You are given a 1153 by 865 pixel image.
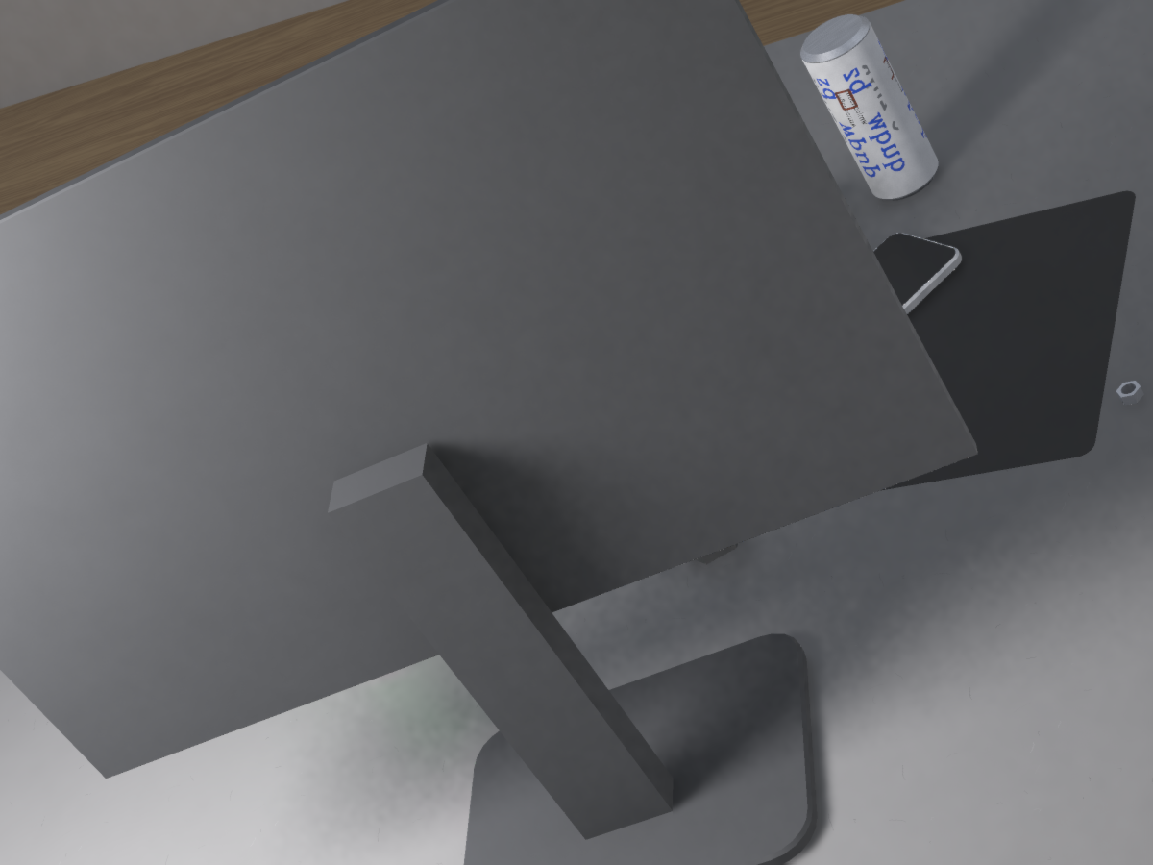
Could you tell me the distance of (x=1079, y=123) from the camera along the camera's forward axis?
147.0 cm

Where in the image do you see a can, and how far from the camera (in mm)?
(870, 107), 1462 mm

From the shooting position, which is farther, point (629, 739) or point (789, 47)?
point (789, 47)

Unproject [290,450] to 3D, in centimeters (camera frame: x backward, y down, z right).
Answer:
(-103.8, 0.9, -14.3)

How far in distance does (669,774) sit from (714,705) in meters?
0.053

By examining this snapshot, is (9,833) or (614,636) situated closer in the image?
(614,636)

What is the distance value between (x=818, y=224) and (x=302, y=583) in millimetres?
343

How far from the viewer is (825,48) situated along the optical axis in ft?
4.745

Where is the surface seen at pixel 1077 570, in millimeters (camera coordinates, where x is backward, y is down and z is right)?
(-1148, 76, 277)

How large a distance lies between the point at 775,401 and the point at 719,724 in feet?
0.838

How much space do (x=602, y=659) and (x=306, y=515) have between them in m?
0.296

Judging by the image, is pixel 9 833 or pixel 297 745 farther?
pixel 9 833

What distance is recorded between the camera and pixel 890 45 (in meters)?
1.690

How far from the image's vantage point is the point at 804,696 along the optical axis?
1170 millimetres

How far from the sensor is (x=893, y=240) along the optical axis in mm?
1463

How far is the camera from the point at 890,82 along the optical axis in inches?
57.62

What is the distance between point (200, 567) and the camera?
1089 mm

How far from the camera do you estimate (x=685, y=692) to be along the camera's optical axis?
1.219 meters
